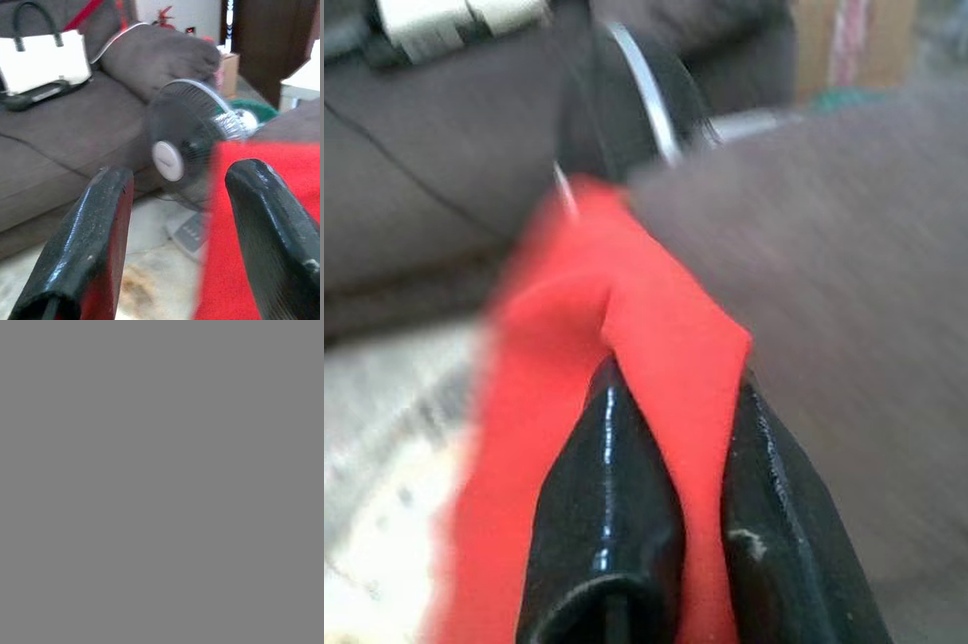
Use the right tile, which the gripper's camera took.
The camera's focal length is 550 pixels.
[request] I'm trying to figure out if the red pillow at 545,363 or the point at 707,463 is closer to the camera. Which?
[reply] point at 707,463
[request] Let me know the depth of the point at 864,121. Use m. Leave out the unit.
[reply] 0.294
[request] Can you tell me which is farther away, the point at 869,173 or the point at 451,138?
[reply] point at 451,138
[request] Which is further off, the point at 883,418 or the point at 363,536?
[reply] point at 363,536
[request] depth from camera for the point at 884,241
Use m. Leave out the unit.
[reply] 0.245
